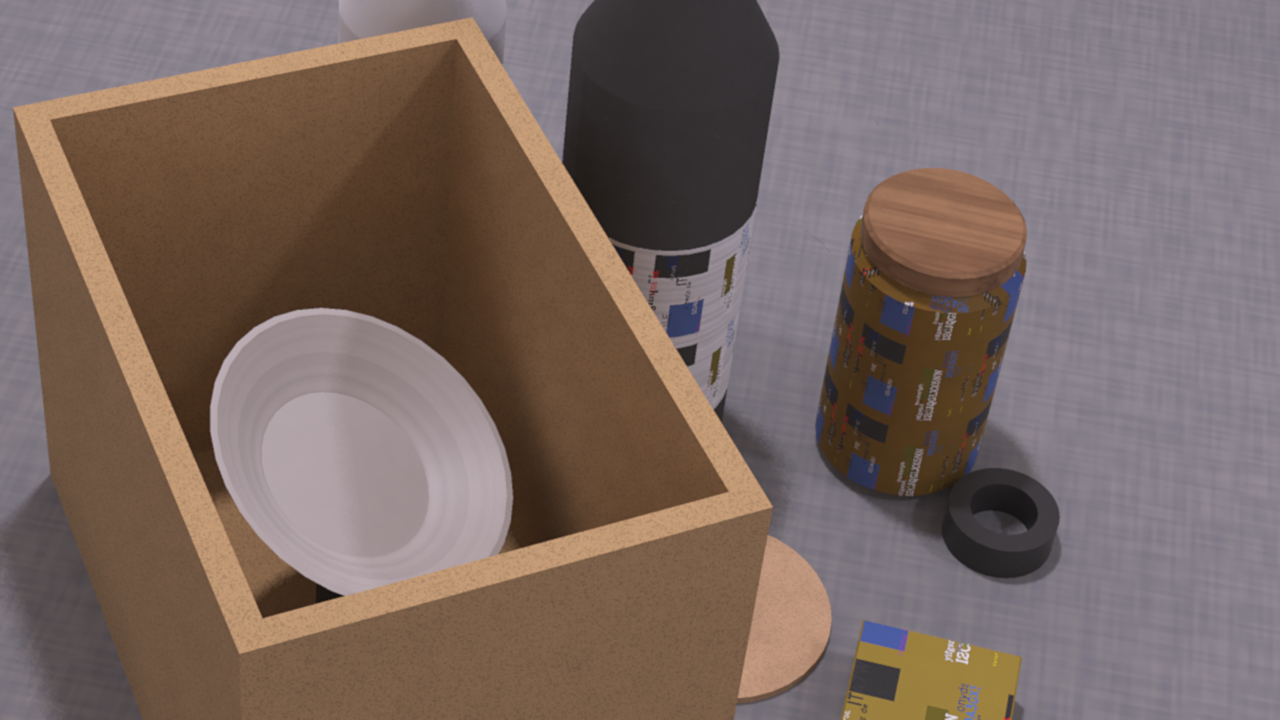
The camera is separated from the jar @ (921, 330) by 118 cm.
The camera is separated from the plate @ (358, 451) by 112 cm.
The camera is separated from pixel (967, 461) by 126 cm.
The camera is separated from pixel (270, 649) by 89 cm.
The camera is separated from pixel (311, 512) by 109 cm.
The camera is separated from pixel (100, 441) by 106 cm.
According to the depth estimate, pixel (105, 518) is 110 cm from the camera.
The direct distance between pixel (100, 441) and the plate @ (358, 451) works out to 11 cm.
